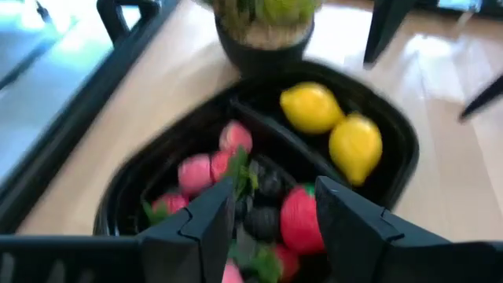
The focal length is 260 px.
> Find the offset of the red strawberry from the fingertip point, expressed in the gripper frame.
(A) left by 22 mm / down by 55 mm / forward by 50 mm (B) right by 22 mm / down by 55 mm / forward by 50 mm (C) left by 22 mm / up by 55 mm / forward by 50 mm (D) right by 22 mm / up by 55 mm / forward by 50 mm
B
